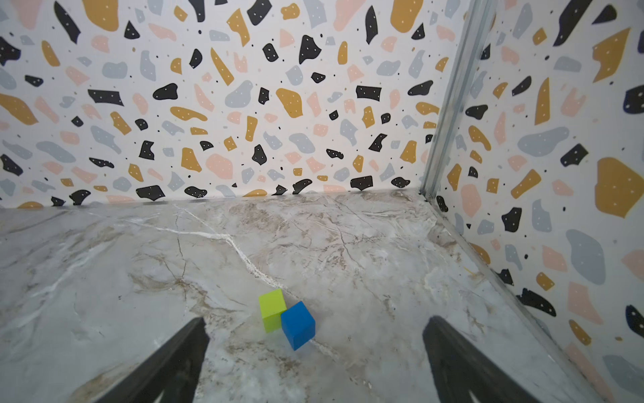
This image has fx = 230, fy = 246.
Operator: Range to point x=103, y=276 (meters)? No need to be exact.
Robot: 0.34
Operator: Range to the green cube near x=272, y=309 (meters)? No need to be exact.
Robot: 0.27
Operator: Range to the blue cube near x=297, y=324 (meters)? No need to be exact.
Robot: 0.25
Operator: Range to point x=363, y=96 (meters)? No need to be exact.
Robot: 0.46
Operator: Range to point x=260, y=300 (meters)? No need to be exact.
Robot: 0.28
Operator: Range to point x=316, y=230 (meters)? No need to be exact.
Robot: 0.42
